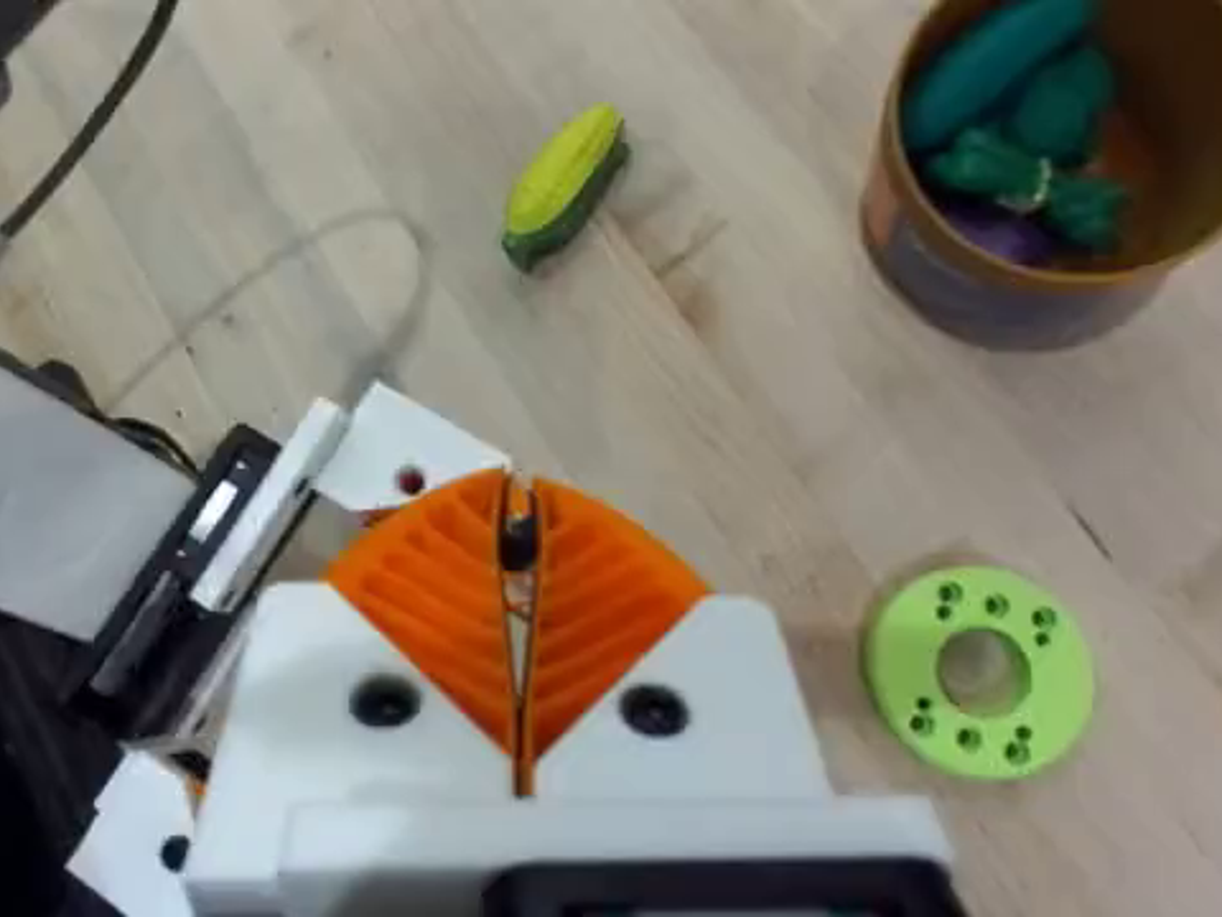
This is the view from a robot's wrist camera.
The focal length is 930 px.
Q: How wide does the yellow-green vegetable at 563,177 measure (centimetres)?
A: Around 3.8 centimetres.
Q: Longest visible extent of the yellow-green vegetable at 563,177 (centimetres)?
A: Around 8.9 centimetres.
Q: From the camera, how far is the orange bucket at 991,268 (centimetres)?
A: Around 34.8 centimetres.
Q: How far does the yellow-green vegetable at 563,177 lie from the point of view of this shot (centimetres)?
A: Around 45.6 centimetres.
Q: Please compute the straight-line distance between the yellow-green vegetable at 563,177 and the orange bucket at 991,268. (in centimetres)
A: Around 19.8 centimetres.
